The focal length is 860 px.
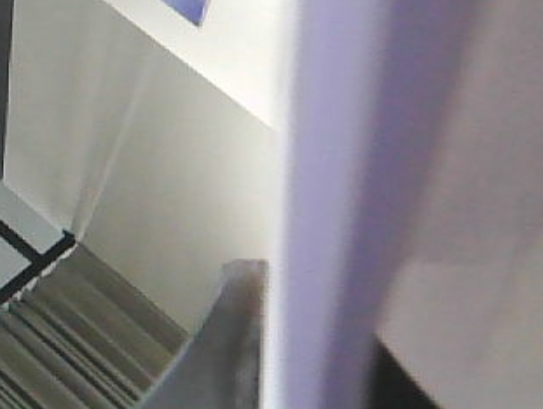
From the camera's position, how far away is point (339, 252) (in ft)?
0.57

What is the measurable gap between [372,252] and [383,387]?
12.2cm

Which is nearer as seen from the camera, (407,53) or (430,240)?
(407,53)

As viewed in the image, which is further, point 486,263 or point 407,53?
point 486,263

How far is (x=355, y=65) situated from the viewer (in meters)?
0.18

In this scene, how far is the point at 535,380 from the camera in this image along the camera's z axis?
0.971ft

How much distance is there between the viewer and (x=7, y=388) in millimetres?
3695

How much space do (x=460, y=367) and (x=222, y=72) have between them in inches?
72.14

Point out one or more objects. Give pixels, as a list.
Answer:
- paper (327,63)

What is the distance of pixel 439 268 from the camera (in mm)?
270

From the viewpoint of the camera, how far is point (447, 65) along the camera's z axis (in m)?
0.20

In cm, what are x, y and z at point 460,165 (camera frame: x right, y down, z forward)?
(5.3, -1.1, 24.2)

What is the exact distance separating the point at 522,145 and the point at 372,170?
0.244 feet

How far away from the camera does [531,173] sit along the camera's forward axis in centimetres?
24.2

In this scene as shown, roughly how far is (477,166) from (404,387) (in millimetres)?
166

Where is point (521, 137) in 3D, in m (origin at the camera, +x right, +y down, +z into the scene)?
(0.068, -0.018, 0.236)

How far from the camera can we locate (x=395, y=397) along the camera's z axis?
9.0cm
